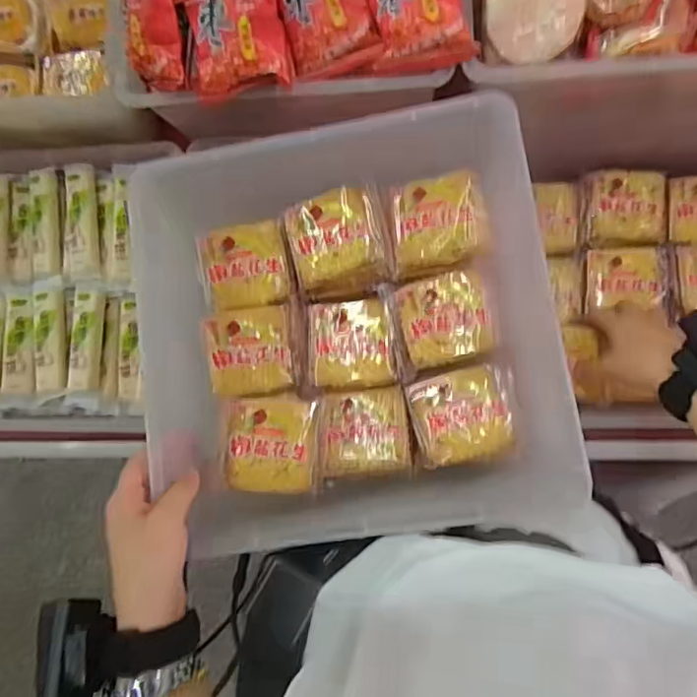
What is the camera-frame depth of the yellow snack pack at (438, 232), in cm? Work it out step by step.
Edge pixels: (439, 175), (439, 270)
True size across the view ≈ 7.8 cm
Size in pixels = 270 − 175 = 95 px
Focal length ≈ 570 px
Depth = focal length × true size ÷ size in pixels = 570 × 7.8 ÷ 95 = 46.8 cm
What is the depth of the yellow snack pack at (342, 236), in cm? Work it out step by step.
Edge pixels: (336, 188), (336, 299)
True size across the view ≈ 9.3 cm
Size in pixels = 299 − 188 = 111 px
Depth = focal length × true size ÷ size in pixels = 570 × 9.3 ÷ 111 = 47.8 cm
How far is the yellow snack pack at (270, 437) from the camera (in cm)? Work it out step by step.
Edge pixels: (270, 396), (270, 493)
True size across the view ≈ 7.8 cm
Size in pixels = 493 − 396 = 97 px
Depth = focal length × true size ÷ size in pixels = 570 × 7.8 ÷ 97 = 45.8 cm
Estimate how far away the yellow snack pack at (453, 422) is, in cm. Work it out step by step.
Edge pixels: (412, 428), (511, 405)
True size across the view ≈ 8.1 cm
Size in pixels = √((511 − 412)² + (428 − 405)²) = 102 px
Depth = focal length × true size ÷ size in pixels = 570 × 8.1 ÷ 102 = 45.3 cm
